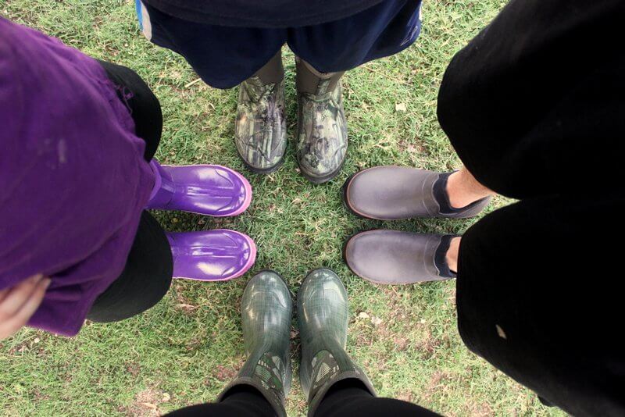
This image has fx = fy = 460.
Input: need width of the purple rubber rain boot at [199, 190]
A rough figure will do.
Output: 9 cm
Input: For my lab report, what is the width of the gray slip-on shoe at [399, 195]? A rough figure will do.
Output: 10 cm
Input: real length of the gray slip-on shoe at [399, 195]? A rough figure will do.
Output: 28 cm
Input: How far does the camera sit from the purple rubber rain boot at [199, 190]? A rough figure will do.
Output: 89 cm
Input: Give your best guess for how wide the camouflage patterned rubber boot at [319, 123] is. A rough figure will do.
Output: 9 cm
